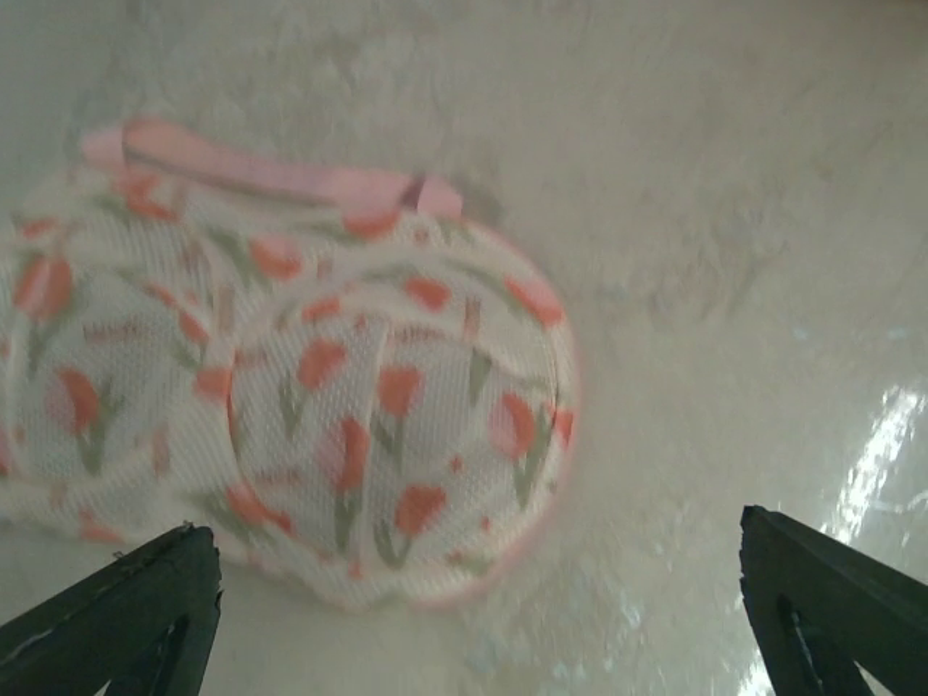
camera-to-pink strap seen at x=163, y=144 distance (m):
0.321
the bra seen at x=295, y=358 lateral displacement from the jaws (m; positive means left):
0.072
Vertical direction from the tool axis to the pink strap seen at x=163, y=144 in wrist view:
up
TCP lateral offset to the pink strap seen at x=163, y=144 (m; positive means left):
0.177
